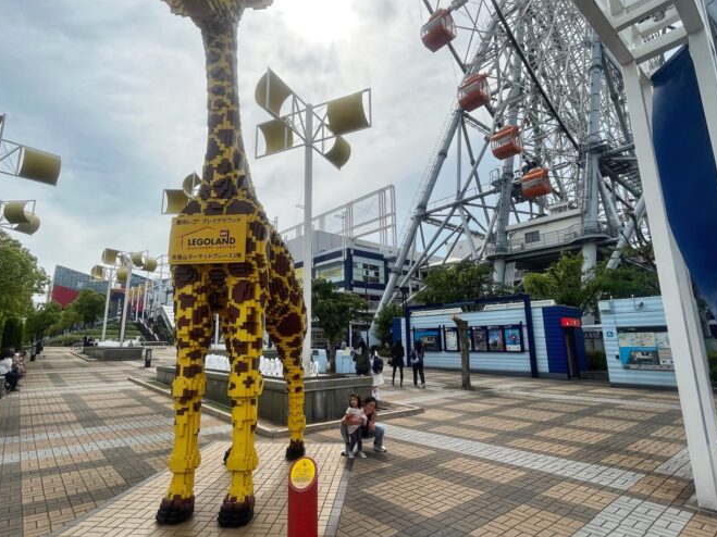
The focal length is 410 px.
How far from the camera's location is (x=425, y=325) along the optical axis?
24.0 metres

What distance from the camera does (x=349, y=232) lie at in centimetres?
5361

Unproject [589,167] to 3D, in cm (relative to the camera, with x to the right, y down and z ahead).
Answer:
(1833, -804, 3324)

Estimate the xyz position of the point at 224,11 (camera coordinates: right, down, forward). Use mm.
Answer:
(-1698, -3246, 5017)

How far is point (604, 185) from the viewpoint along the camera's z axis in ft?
116

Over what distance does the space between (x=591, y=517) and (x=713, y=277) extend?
122 inches

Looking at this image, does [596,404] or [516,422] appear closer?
[516,422]

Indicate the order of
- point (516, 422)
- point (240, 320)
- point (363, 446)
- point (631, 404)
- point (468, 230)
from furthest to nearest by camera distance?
point (468, 230) → point (631, 404) → point (516, 422) → point (363, 446) → point (240, 320)

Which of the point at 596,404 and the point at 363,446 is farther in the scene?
the point at 596,404

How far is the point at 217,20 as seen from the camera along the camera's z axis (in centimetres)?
501

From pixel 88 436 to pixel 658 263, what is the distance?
10.2 metres

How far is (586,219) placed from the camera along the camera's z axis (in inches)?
1245

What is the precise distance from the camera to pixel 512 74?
38.9m

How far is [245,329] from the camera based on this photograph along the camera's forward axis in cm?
443

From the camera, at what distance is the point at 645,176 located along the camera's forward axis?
5455 mm

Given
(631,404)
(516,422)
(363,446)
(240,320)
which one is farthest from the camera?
(631,404)

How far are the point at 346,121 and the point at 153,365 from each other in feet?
67.3

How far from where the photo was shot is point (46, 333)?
198ft

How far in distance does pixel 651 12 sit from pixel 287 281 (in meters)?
5.60

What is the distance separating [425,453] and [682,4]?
6978 millimetres

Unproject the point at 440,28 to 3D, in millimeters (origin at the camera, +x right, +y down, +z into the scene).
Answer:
(5386, -16021, 27235)

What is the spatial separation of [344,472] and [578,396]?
35.1ft

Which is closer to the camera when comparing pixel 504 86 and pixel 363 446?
pixel 363 446
